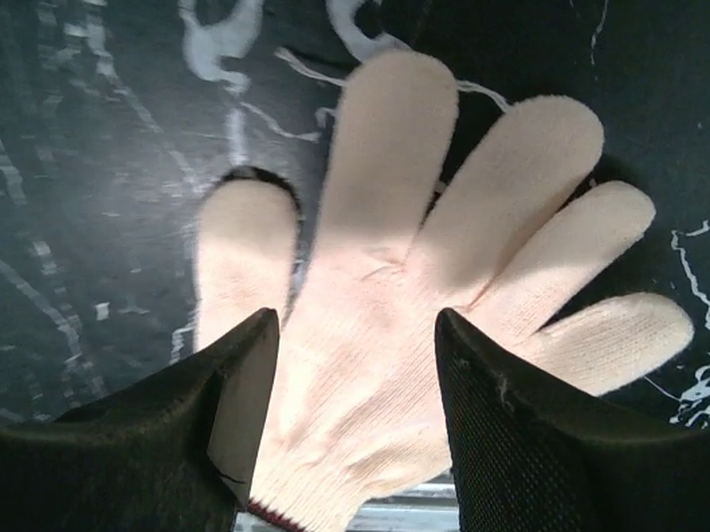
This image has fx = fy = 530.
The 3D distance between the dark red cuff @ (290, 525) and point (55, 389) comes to 11.7 centimeters.
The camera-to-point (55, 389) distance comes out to 22.1 centimeters.
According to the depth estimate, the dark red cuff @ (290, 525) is 23.9 centimeters from the camera.
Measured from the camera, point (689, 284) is 16.3 centimeters away.
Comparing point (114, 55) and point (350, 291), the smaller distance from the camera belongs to point (114, 55).
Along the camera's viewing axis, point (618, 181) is 14.5 centimeters out.
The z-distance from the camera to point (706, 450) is 3.7 centimeters.
